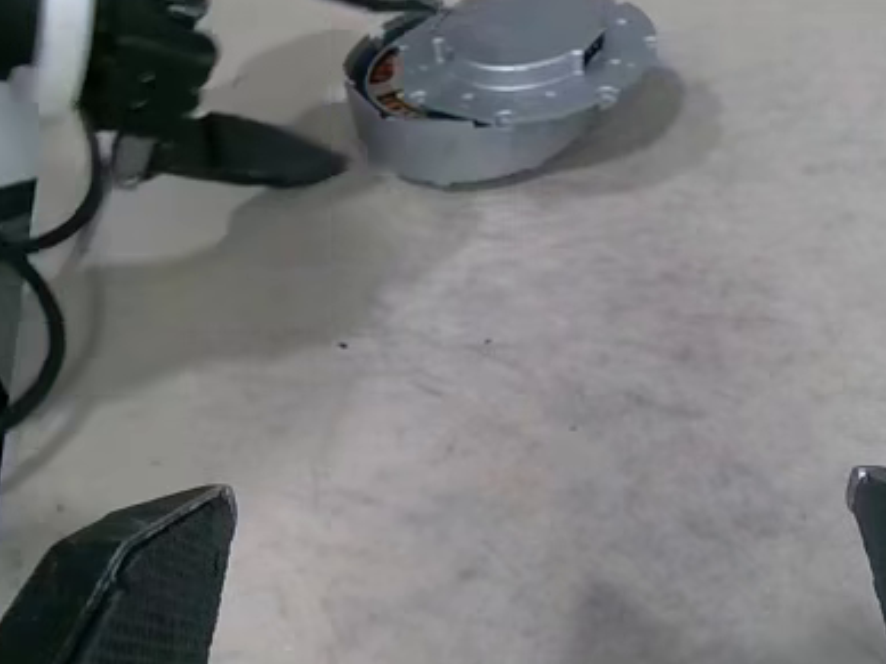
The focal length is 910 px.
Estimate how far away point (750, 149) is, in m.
0.304
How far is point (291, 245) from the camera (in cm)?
30.6
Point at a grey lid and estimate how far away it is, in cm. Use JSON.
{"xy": [519, 51], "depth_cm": 29.3}
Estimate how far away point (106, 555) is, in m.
0.075
